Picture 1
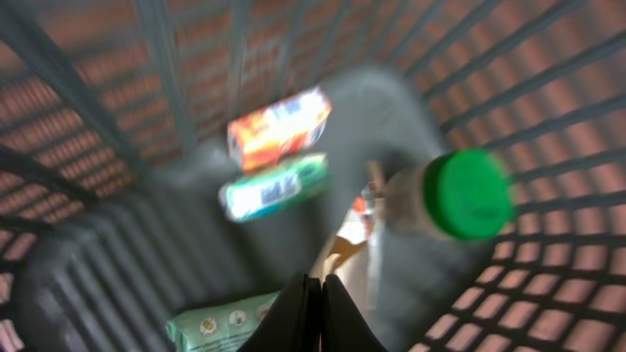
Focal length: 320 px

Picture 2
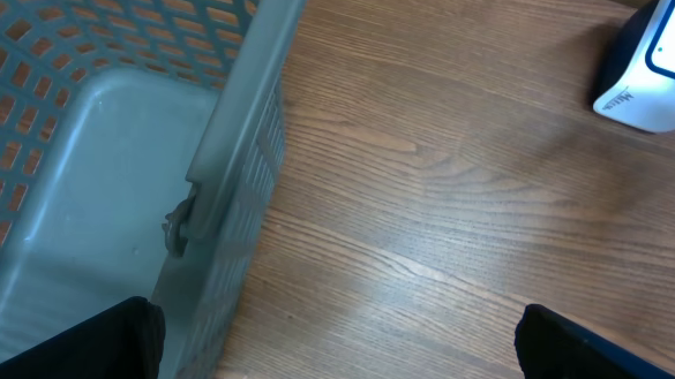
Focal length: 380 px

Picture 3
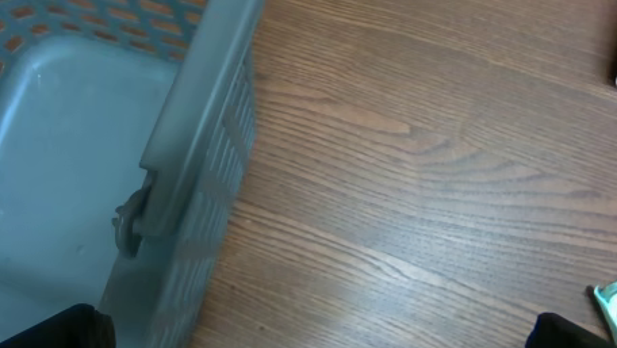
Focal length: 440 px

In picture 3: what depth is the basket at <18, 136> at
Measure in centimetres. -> approx. 39.5 cm
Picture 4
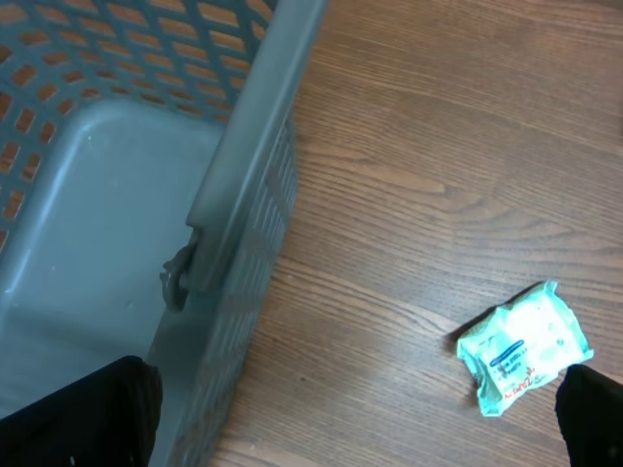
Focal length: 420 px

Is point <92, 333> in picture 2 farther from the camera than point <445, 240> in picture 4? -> no
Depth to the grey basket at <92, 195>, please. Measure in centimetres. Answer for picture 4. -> approx. 41.5 cm
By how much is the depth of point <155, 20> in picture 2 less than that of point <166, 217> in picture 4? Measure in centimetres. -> 10.7 cm
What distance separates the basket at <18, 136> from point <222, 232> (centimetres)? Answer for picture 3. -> approx. 20.5 cm
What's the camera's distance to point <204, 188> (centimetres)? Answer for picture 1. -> approx. 25.1 cm
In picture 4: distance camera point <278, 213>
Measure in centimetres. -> approx. 33.4 cm
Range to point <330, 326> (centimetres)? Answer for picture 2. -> approx. 38.4 cm
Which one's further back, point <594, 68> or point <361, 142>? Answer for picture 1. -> point <361, 142>
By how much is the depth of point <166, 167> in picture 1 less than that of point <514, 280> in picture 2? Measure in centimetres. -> 15.9 cm
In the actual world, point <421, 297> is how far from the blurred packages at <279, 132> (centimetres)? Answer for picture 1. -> approx. 19.9 cm
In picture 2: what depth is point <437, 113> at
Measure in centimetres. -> approx. 42.2 cm
